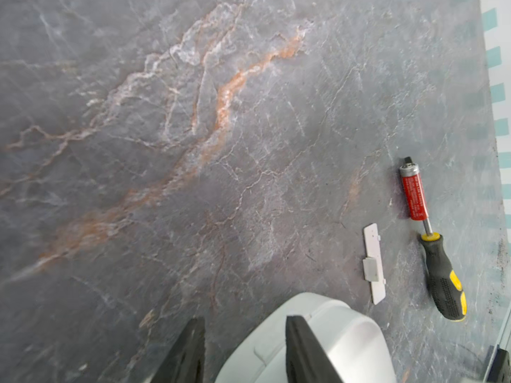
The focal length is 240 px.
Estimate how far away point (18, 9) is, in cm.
7.7
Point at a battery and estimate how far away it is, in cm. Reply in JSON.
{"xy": [415, 191], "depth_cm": 20.9}
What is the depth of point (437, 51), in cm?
27.1
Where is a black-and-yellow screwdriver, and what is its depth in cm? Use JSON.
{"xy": [443, 282], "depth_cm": 22.5}
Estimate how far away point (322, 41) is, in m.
0.16
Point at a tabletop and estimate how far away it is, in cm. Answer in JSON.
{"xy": [81, 231], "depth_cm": 8.5}
